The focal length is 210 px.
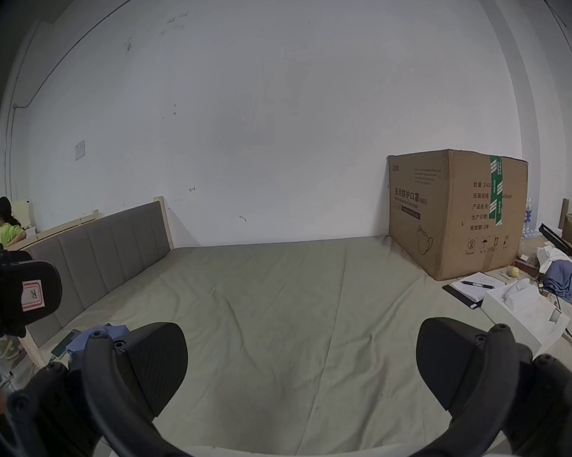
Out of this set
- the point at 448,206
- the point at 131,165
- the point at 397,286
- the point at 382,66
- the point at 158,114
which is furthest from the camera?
the point at 131,165

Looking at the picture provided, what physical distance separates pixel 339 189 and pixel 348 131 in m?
0.35

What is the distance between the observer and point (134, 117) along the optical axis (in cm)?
115.1

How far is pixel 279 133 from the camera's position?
44.26 inches

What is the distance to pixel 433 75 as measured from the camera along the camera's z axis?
0.87m

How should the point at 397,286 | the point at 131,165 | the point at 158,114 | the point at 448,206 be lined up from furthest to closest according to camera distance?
the point at 131,165 > the point at 158,114 > the point at 397,286 > the point at 448,206

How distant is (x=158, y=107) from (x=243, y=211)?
1.00 m

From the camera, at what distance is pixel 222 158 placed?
3.918ft

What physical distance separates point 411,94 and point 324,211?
959mm

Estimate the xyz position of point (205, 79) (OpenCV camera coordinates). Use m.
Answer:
(-0.542, -0.964, 1.054)

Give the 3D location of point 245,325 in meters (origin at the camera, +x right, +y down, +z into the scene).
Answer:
(-0.123, 0.286, 0.565)

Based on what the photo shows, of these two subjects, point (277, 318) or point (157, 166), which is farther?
point (157, 166)

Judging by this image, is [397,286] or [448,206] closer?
[448,206]

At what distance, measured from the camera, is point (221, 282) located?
82.8 centimetres

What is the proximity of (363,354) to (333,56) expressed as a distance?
145.4 centimetres

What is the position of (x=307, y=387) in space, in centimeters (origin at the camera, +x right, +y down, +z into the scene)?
(4.0, 33.3, 34.7)

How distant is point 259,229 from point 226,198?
0.29 meters

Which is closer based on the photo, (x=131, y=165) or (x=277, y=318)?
(x=277, y=318)

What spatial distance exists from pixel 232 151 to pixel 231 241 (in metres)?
0.57

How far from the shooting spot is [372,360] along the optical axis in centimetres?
38.7

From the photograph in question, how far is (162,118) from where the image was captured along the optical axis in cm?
114.5

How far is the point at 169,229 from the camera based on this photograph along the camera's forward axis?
1.35 meters

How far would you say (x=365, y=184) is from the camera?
45.45 inches
